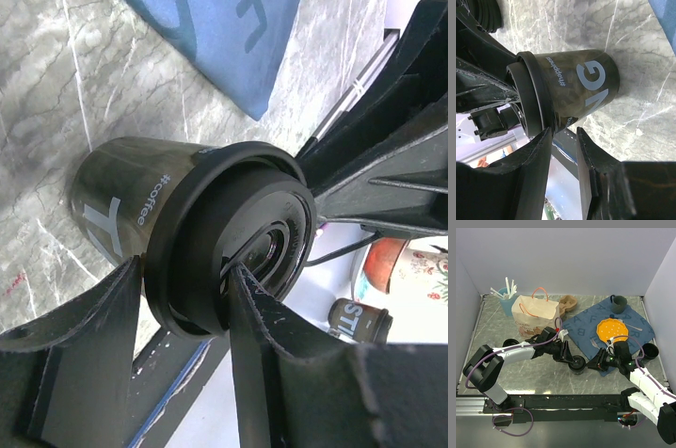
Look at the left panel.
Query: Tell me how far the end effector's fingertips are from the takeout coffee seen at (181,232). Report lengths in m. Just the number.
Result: 0.026
